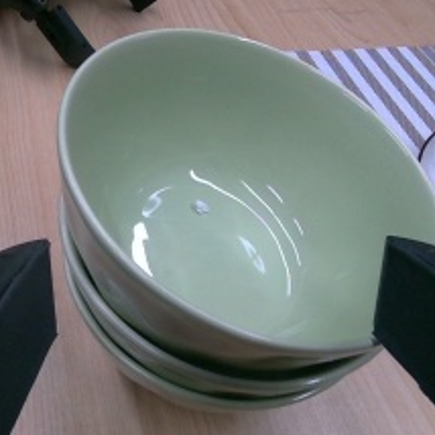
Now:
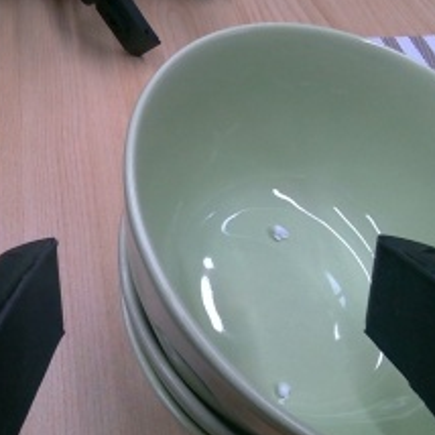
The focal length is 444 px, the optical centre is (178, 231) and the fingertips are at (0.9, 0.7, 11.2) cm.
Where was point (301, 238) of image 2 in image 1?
[220, 212]
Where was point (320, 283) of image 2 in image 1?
[237, 247]
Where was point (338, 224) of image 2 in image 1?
[250, 200]
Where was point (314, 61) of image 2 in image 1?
[222, 62]
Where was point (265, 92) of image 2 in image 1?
[183, 88]
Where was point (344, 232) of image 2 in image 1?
[256, 206]
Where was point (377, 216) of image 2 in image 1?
[281, 193]
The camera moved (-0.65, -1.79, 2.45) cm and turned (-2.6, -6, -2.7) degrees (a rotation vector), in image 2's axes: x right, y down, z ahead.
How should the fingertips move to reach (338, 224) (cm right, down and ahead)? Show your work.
Match in image 1: (250, 200)
Lens distortion: small
Without the rotation = (250, 200) rotated by (2.6, 6, 2.7) degrees = (301, 183)
Parallax in y = 183 - 224 = -41 px
Pixels from centre = 183 - 231 = -48 px
Depth = (focal length × move down - pixels from centre × move ahead) / parallax = (444 × (-1.79) - (-48) × 2.45) / (-41) = (-794.76 - (-117.6)) / (-41) = -677.16 / (-41) = 16.5 cm
Right of the camera = (x - centre x) × depth / focal length = (338 - 178) × 16.5 / 444 = 5.9 cm
Down from the camera = (y - centre y) × depth / focal length = (224 - 231) × 16.5 / 444 = -0.3 cm
From the fingertips = (right, down, depth) - fingertips = (5.9, -0.3, 16.5) - (0.9, 0.7, 11.2) = (5.0, -1.0, 5.3) cm
Between the fingers? no
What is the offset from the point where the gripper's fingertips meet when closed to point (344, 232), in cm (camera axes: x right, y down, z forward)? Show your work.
Match in image 1: (256, 206)
Lens distortion: small
Without the rotation = (256, 206) rotated by (2.6, 6, 2.7) degrees = (307, 190)
Parallax in y = 190 - 232 = -42 px
Pixels from centre = 190 - 231 = -41 px
Depth = (focal length × move down - pixels from centre × move ahead) / parallax = (444 × (-1.79) - (-41) × 2.45) / (-42) = (-794.76 - (-100.45)) / (-42) = -694.31 / (-42) = 16.5 cm
Right of the camera = (x - centre x) × depth / focal length = (344 - 178) × 16.5 / 444 = 6.2 cm
Down from the camera = (y - centre y) × depth / focal length = (232 - 231) × 16.5 / 444 = 0.0 cm
From the fingertips = (right, down, depth) - fingertips = (6.2, 0.0, 16.5) - (0.9, 0.7, 11.2) = (5.3, -0.7, 5.3) cm
Between the fingers? no
